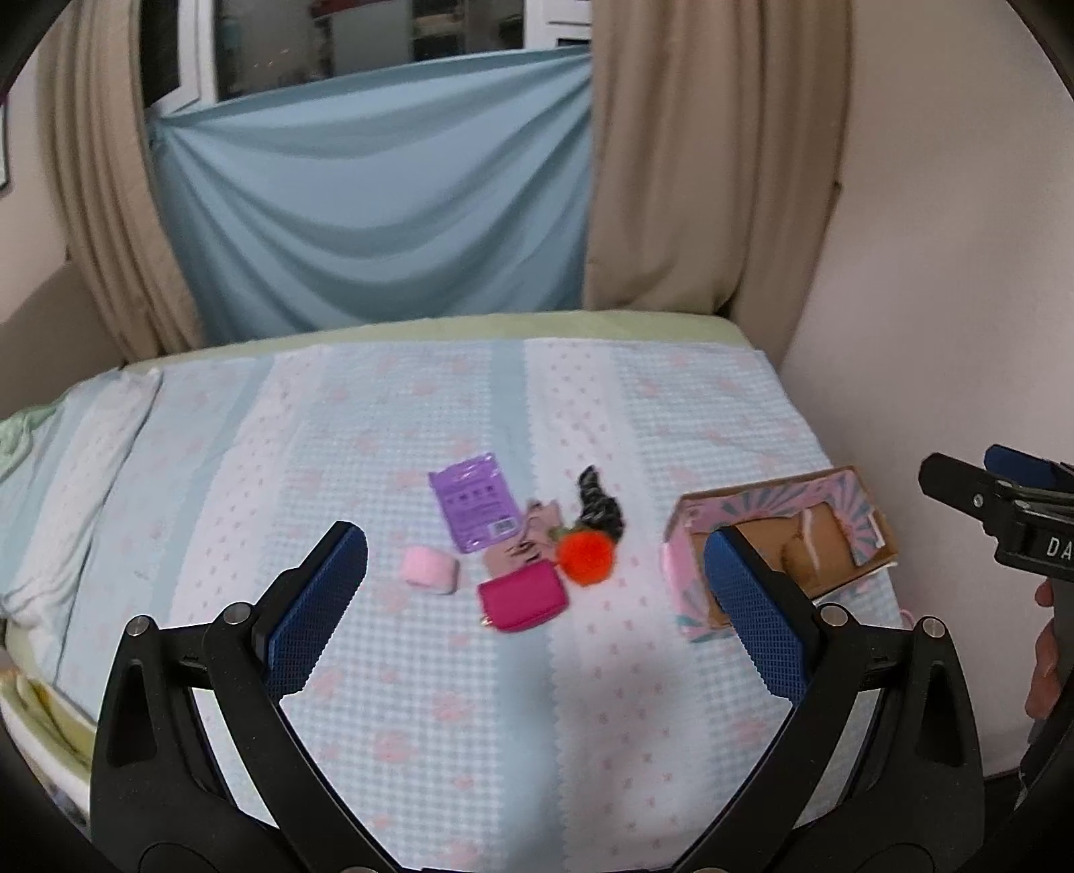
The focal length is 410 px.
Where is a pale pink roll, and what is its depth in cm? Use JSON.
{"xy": [430, 569], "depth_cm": 50.4}
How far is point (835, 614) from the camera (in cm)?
6.3
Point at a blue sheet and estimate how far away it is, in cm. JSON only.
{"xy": [376, 202], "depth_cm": 80.2}
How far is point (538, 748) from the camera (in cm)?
34.8
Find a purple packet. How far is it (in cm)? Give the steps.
Position in the image: (475, 501)
Endpoints: (443, 516), (509, 489)
Apparent span = √((509 - 443)² + (516 - 489)²) = 71 px
Real span ≈ 10.6 cm
Depth = focal length · real span / apparent span = 410 · 10.6 / 71 = 61.2 cm
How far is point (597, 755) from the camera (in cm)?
34.0
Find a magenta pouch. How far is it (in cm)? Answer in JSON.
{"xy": [522, 596], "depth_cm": 45.1}
